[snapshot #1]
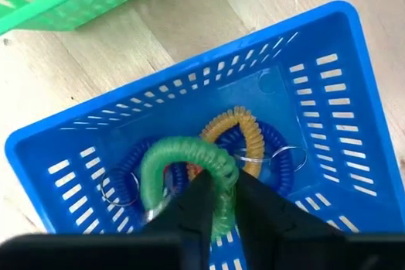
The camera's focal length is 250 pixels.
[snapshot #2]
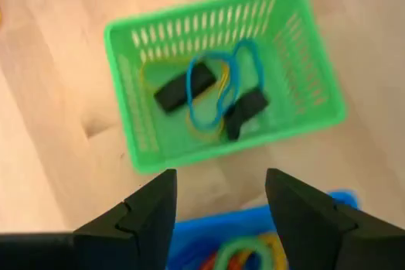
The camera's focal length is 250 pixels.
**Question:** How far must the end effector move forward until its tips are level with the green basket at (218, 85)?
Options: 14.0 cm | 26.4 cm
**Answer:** 14.0 cm

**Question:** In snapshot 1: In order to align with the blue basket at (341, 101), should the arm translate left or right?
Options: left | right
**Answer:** right

